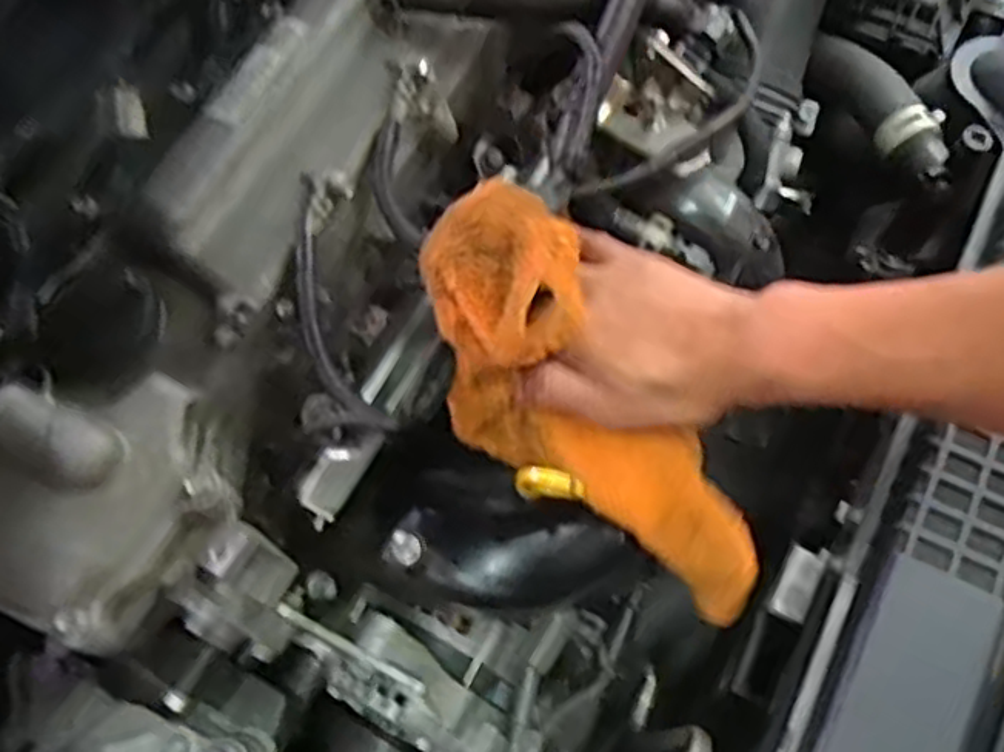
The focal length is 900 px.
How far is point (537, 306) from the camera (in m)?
0.432
